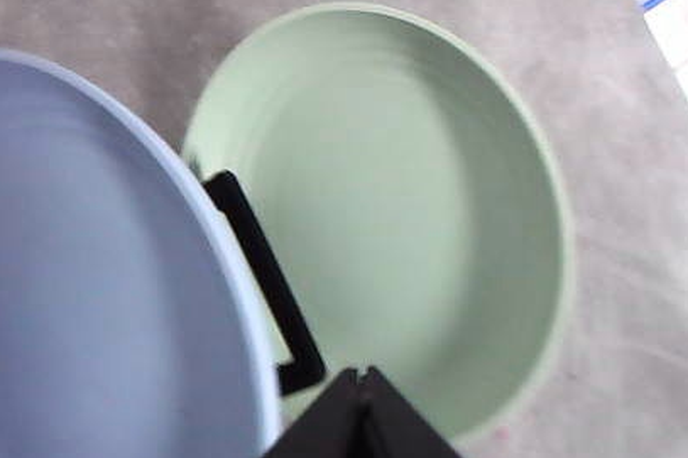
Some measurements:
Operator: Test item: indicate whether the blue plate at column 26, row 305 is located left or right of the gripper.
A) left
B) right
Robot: A)
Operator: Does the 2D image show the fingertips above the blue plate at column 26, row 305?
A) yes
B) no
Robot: B)
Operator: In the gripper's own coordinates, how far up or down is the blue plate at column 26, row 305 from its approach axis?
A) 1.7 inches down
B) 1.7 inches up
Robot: A)
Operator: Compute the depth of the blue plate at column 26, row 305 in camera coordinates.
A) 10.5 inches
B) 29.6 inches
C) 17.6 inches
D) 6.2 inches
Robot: A)
